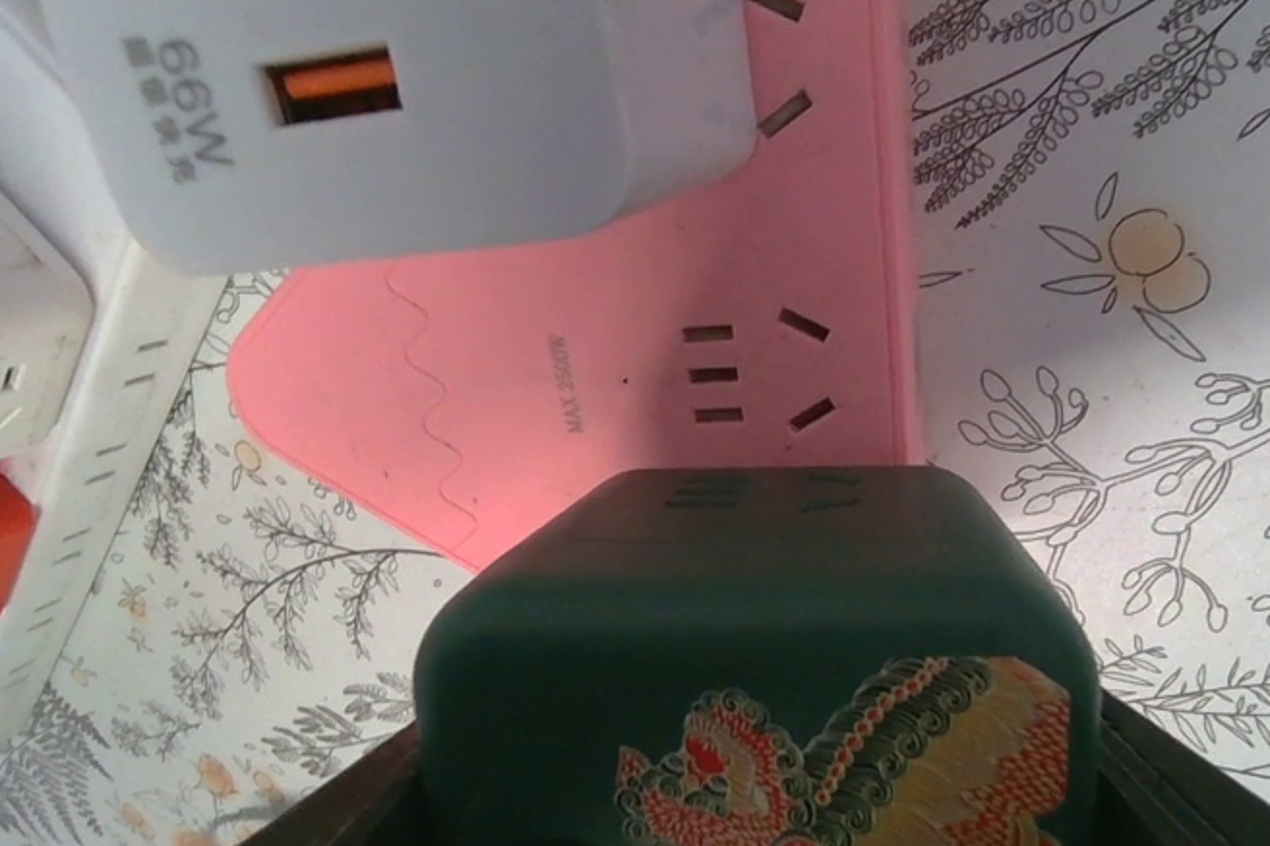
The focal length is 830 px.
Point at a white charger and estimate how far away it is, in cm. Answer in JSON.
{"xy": [343, 117], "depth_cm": 6.8}
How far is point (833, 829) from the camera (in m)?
0.065
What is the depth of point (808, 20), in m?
0.097
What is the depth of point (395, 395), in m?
0.128
